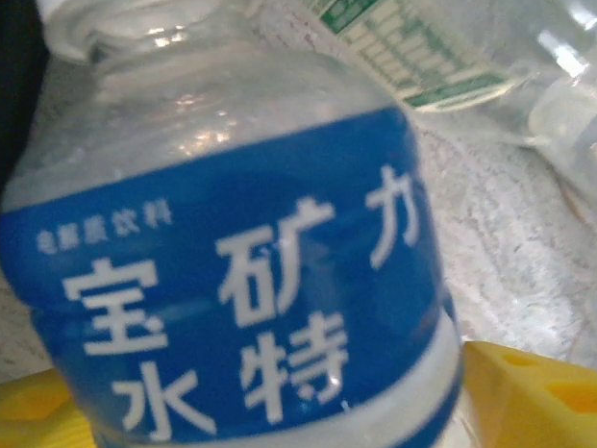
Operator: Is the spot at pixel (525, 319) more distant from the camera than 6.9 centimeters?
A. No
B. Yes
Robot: B. Yes
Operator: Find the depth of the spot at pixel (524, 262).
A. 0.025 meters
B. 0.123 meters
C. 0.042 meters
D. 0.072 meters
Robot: B. 0.123 meters
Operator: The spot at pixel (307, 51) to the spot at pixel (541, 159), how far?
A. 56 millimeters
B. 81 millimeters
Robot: B. 81 millimeters
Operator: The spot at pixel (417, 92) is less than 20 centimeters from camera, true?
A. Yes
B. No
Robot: A. Yes
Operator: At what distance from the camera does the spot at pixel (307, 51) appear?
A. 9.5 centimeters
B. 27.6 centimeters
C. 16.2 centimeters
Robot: A. 9.5 centimeters
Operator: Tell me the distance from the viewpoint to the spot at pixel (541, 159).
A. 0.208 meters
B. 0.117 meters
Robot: B. 0.117 meters
